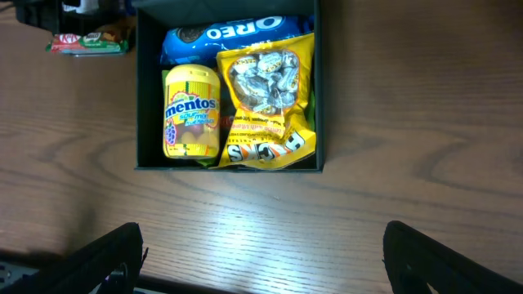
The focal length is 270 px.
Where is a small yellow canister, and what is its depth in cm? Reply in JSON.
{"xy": [191, 115], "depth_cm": 25.4}
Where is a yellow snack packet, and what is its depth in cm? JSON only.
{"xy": [264, 69], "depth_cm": 27.2}
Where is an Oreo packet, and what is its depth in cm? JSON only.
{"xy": [193, 43], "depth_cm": 30.8}
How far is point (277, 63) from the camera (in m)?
0.268
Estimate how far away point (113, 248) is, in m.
0.077
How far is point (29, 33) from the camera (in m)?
0.434
